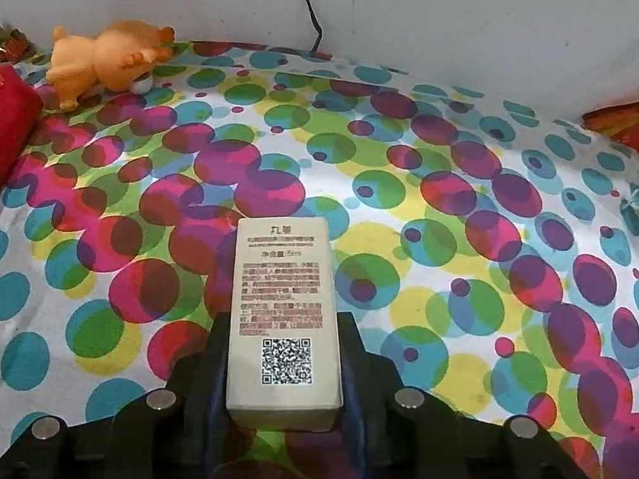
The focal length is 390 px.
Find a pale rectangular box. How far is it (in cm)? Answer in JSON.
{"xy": [283, 311], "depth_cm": 10.3}
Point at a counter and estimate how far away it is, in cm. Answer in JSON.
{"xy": [441, 191], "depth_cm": 17.1}
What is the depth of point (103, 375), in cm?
11.8
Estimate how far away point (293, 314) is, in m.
0.102
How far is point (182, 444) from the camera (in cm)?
6.8
